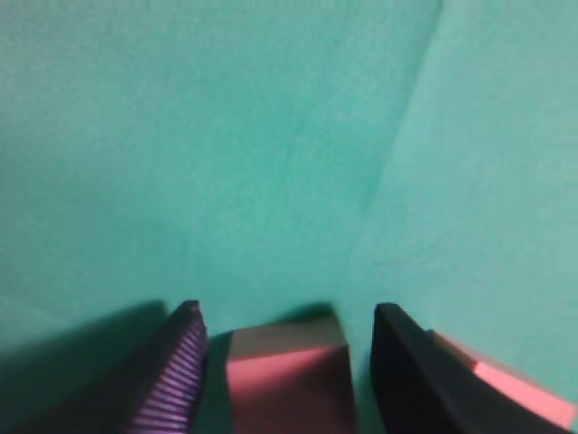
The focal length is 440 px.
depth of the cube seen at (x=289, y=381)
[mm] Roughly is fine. 107 mm
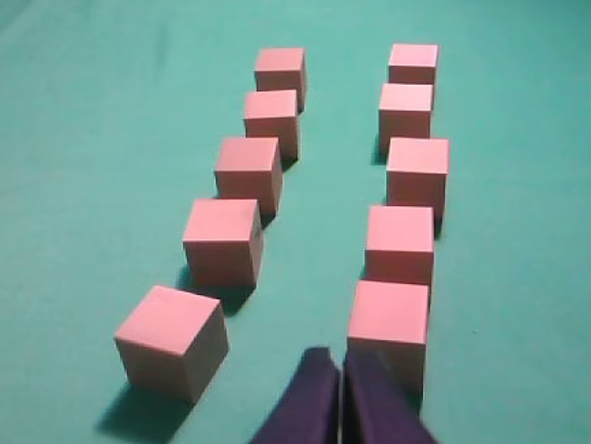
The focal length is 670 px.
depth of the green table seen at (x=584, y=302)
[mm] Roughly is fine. 292 mm
